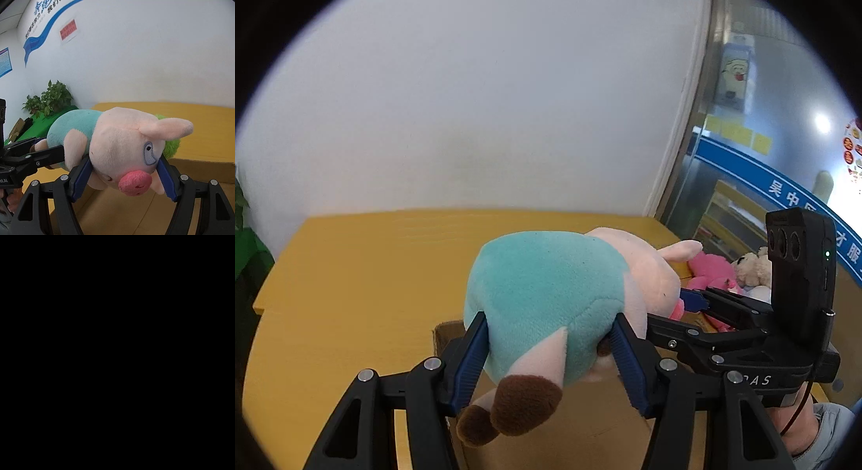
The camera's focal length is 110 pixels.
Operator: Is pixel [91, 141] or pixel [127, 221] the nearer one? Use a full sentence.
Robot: Of the two, pixel [91, 141] and pixel [127, 221], the one nearest the camera is pixel [91, 141].
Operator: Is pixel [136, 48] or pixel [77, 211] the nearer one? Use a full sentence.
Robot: Of the two, pixel [136, 48] and pixel [77, 211], the one nearest the camera is pixel [77, 211].
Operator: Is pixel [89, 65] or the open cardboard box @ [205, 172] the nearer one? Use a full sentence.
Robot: Of the two, pixel [89, 65] and the open cardboard box @ [205, 172], the one nearest the camera is the open cardboard box @ [205, 172].
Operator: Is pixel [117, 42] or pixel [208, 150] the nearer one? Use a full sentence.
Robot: Of the two, pixel [117, 42] and pixel [208, 150], the one nearest the camera is pixel [208, 150].
